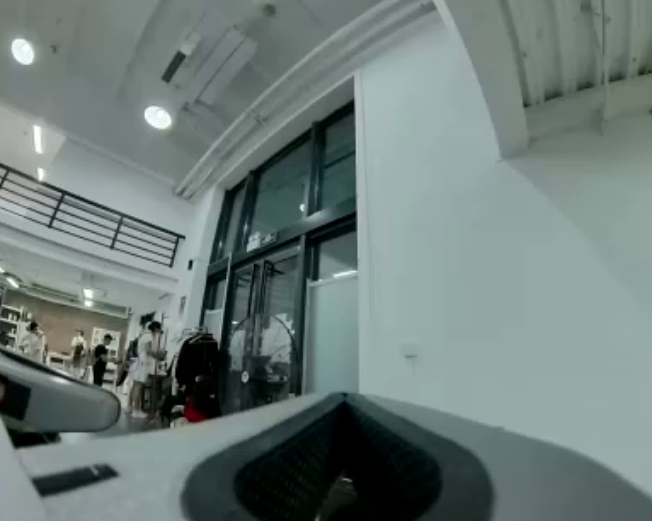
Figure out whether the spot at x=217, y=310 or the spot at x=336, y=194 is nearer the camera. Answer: spot at x=336, y=194
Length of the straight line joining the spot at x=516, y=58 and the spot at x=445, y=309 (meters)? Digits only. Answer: 1.56
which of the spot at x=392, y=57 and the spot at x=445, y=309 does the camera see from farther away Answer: spot at x=392, y=57
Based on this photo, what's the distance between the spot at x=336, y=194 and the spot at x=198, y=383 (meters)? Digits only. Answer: 3.06
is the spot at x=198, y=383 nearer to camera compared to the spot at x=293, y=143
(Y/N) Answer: Y
